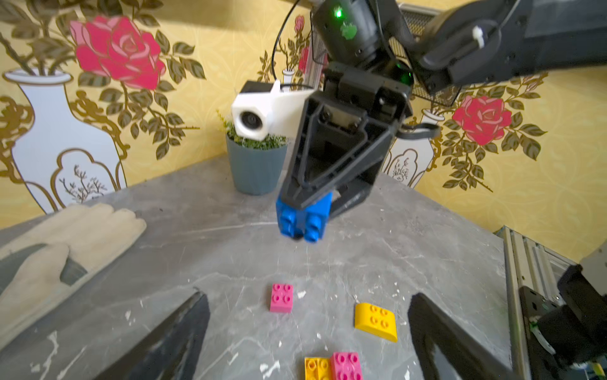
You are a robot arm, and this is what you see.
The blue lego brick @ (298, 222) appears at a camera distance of 15.1 cm.
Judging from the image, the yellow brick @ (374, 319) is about 6.1 cm long.
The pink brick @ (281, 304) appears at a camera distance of 30.4 cm.
